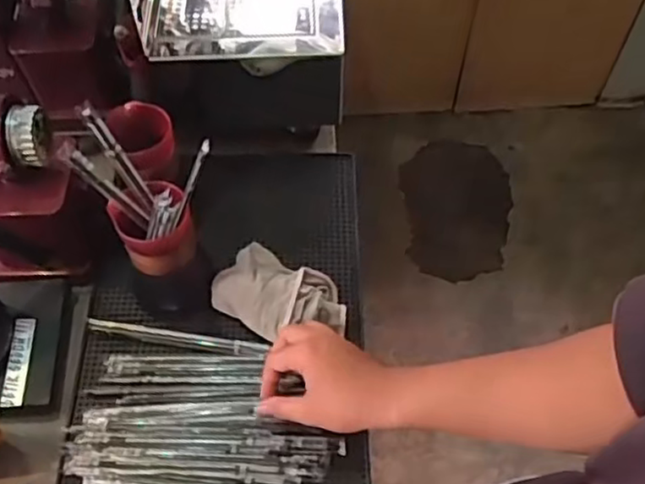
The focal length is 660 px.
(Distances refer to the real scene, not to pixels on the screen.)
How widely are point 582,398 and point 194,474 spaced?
0.340 metres

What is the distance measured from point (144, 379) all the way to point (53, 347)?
0.103 meters

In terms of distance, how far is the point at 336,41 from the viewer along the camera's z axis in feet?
2.329

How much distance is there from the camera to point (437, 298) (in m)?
1.639

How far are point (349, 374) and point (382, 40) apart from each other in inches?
53.36

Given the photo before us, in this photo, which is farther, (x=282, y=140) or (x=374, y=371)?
(x=282, y=140)

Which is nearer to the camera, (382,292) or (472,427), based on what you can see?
(472,427)

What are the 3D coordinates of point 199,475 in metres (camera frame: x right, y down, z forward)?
(-0.113, 0.217, 0.586)

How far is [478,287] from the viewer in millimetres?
1666

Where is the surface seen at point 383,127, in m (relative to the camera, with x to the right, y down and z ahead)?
(0.169, -0.320, 1.921)

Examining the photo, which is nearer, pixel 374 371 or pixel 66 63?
pixel 374 371

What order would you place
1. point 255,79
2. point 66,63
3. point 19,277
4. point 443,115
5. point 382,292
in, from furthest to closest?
point 443,115 > point 382,292 > point 255,79 > point 66,63 > point 19,277

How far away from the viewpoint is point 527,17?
5.830ft

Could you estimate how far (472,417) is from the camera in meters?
0.524

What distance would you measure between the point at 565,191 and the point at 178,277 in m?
1.447

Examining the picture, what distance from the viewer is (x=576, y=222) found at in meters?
1.800

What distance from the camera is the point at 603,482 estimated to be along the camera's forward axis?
351 mm

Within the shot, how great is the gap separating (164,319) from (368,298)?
0.971m

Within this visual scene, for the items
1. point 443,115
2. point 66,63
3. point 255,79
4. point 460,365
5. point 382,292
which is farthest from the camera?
point 443,115

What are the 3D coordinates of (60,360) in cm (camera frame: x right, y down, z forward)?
(-26.9, 12.2, 65.1)

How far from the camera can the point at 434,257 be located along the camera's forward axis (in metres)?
1.721

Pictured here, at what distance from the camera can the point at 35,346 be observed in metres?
0.651

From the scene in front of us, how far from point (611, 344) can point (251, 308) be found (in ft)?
1.094
